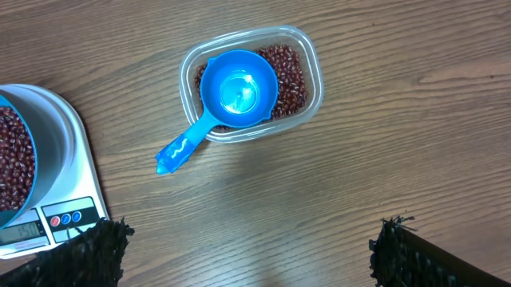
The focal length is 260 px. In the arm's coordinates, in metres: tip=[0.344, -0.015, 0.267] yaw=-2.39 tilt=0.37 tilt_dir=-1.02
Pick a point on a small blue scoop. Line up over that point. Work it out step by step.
Small blue scoop: pixel (238, 83)
Spot straight below the gripper: (239, 154)
Error right in the image ≈ -0.002 m
Error up in the image ≈ 0.092 m
Image right, in the arm's axes = (cos(yaw), sin(yaw)) = (cos(-2.39), sin(-2.39)) = (-0.731, -0.683)
Image up, in the arm's axes = (-sin(yaw), cos(yaw)) = (0.683, -0.731)
Move = error right · image right + error up · image up = -0.002 · (-0.731, -0.683) + 0.092 · (0.683, -0.731) = (0.064, -0.066) m
New position = tip + move = (0.344, -0.015) + (0.064, -0.066) = (0.408, -0.081) m
Length of the move = √(0.064² + (-0.066)²) = 0.092 m
Lined up before the move (within 0.02 m)? 0.092 ≥ 0.02, so no
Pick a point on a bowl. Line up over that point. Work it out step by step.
Bowl: pixel (251, 39)
Spot straight below the gripper: (239, 154)
Error right in the image ≈ 0.013 m
Error up in the image ≈ 0.140 m
Image right, in the arm's axes = (cos(yaw), sin(yaw)) = (cos(-2.39), sin(-2.39)) = (-0.731, -0.683)
Image up, in the arm's axes = (-sin(yaw), cos(yaw)) = (0.683, -0.731)
Move = error right · image right + error up · image up = 0.013 · (-0.731, -0.683) + 0.140 · (0.683, -0.731) = (0.086, -0.111) m
New position = tip + move = (0.344, -0.015) + (0.086, -0.111) = (0.430, -0.126) m
Length of the move = √(0.086² + (-0.111)²) = 0.140 m
Lined up before the move (within 0.02 m)? 0.140 ≥ 0.02, so no
